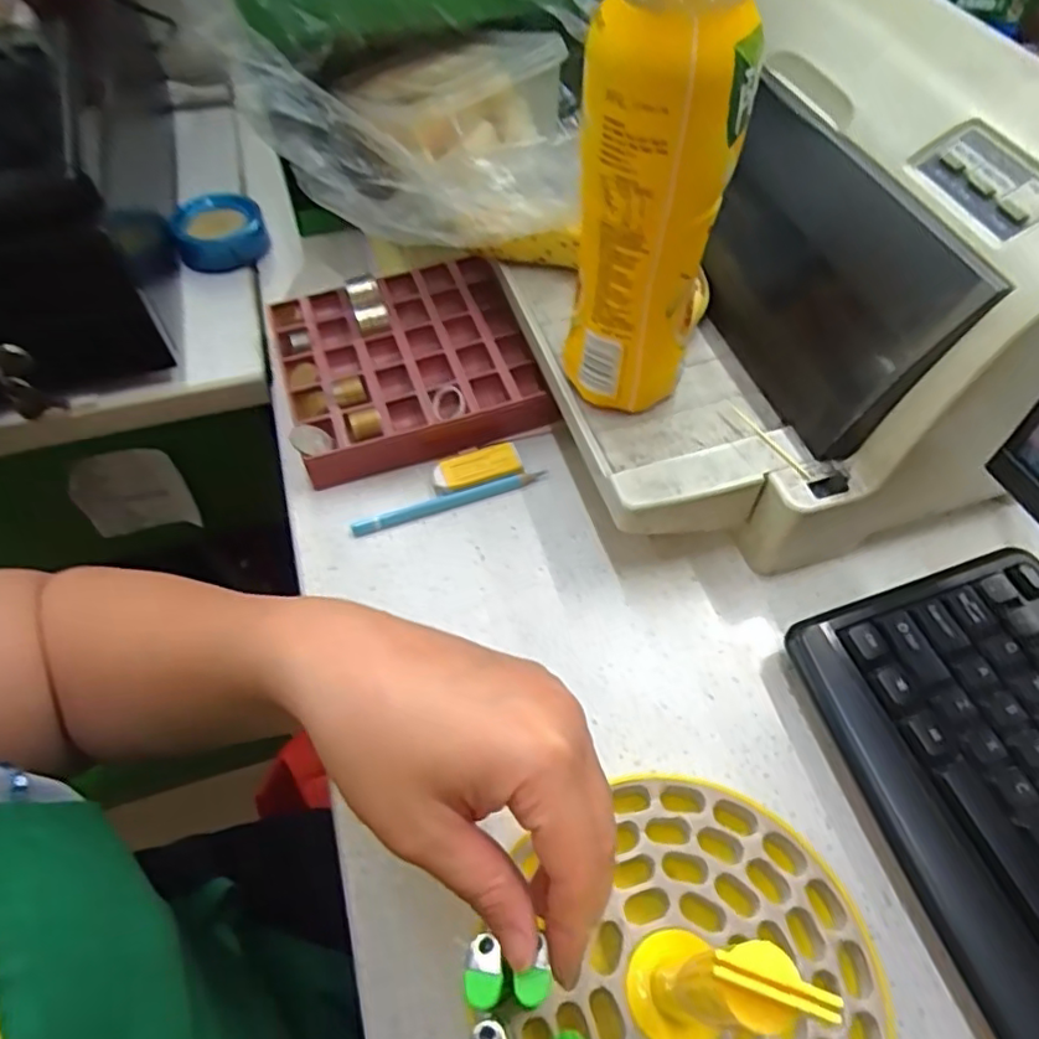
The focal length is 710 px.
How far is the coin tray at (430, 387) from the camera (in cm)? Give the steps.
Edge pixels: (288, 402), (524, 338)
Physical span parallel to the image plane ≈ 15.4 cm
Span in pixels = √((524 - 288)² + (402 - 338)²) = 245 px
Depth = focal length × physical span / span in pixels = 710 × 15.4 / 245 = 44.6 cm
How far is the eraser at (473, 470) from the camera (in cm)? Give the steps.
Edge pixels: (433, 479), (519, 456)
Physical span parallel to the image plane ≈ 5.3 cm
Span in pixels = √((519 - 433)² + (479 - 456)²) = 89 px
Depth = focal length × physical span / span in pixels = 710 × 5.3 / 89 = 42.3 cm
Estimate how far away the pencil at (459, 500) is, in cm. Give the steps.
Edge pixels: (350, 532), (545, 472)
Physical span parallel to the image plane ≈ 11.7 cm
Span in pixels = √((545 - 350)² + (532 - 472)²) = 204 px
Depth = focal length × physical span / span in pixels = 710 × 11.7 / 204 = 40.7 cm
